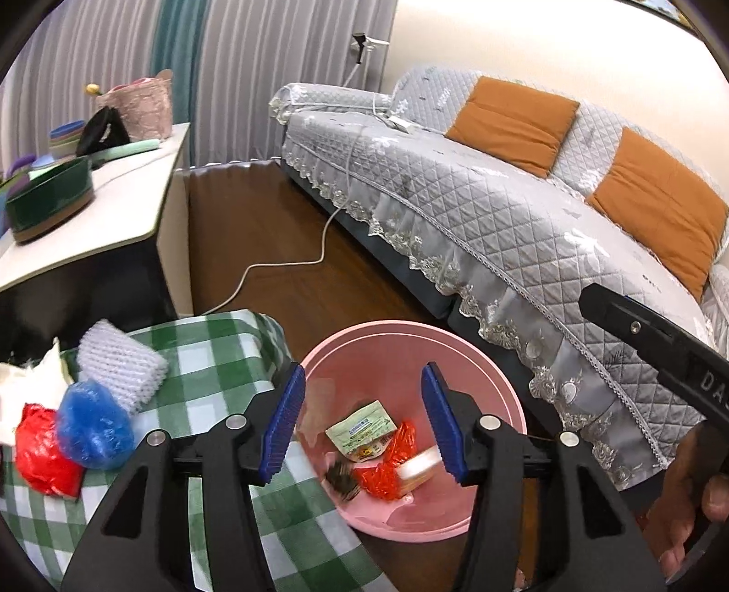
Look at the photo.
**Question:** What's farther from the viewpoint: point x=218, y=194 or point x=298, y=306?
Options: point x=298, y=306 | point x=218, y=194
**Answer:** point x=218, y=194

**Question:** Does point x=339, y=251 appear deeper in the image than point x=256, y=191?
Options: No | Yes
**Answer:** No

**Question:** Could you work out the distance between point x=407, y=144 and point x=339, y=251?
Options: 12 inches | 8 inches | 17 inches | 25 inches
**Answer:** 17 inches

**Question:** From the camera, how far is point x=407, y=144?
Options: 4 inches | 14 inches | 27 inches | 7 inches
**Answer:** 27 inches

**Question:** How far is point x=375, y=289 from where the picture was taken?
Options: 134 inches | 33 inches | 272 inches | 66 inches
**Answer:** 33 inches

